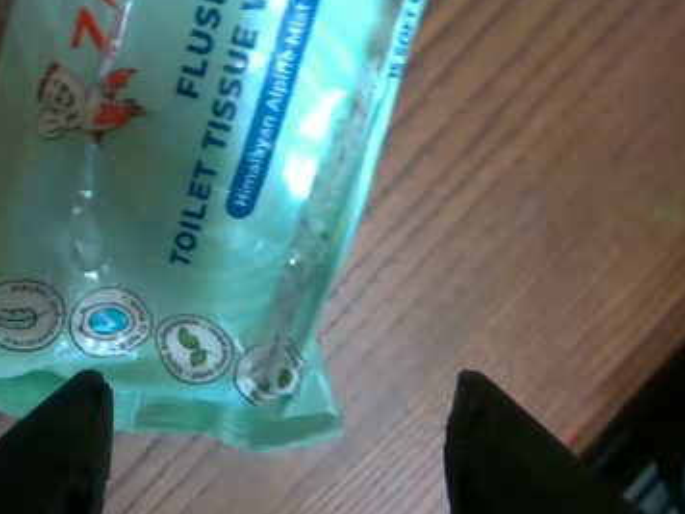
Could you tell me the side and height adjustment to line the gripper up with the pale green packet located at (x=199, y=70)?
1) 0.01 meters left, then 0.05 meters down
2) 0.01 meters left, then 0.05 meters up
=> 2
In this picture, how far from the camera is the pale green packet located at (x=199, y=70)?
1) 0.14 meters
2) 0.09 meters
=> 2
